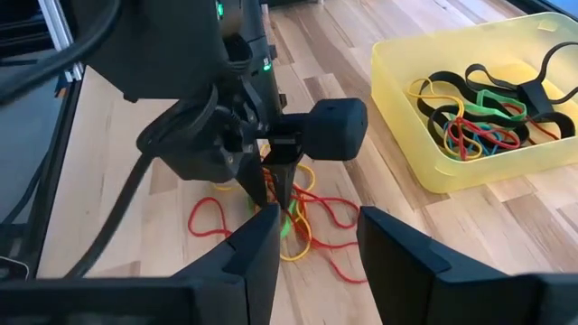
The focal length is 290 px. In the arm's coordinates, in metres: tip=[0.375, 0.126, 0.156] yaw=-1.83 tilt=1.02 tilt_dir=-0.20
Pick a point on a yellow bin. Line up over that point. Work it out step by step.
Yellow bin: pixel (508, 44)
Where the gripper would land: (328, 306)
Offset right in the image ≈ 0.264 m
Offset up in the image ≈ 0.311 m
Image right, in the arm's axes = (cos(yaw), sin(yaw)) = (cos(-1.83), sin(-1.83)) = (-0.256, -0.967)
Image up, in the arm's axes = (-sin(yaw), cos(yaw)) = (0.967, -0.256)
Move = offset right × image right + offset up × image up = 0.264 × (-0.256, -0.967) + 0.311 × (0.967, -0.256) = (0.233, -0.335) m
New position = tip + move = (0.375, 0.126) + (0.233, -0.335) = (0.608, -0.209) m
Distance to move = √(0.233² + (-0.335)²) = 0.408 m
Already lined up (within 0.02 m)? 0.408 ≥ 0.02, so no
